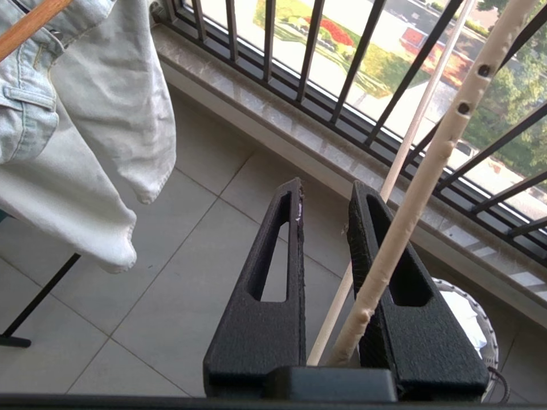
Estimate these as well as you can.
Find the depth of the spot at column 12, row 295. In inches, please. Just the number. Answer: 51.1
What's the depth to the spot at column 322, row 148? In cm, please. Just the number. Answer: 119.4
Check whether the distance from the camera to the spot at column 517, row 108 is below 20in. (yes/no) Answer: No.
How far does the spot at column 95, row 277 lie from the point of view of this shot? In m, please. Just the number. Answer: 1.326
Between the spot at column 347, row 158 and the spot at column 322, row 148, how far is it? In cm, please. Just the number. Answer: 8.4
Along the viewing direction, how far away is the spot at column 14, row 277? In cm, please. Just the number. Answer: 131.1
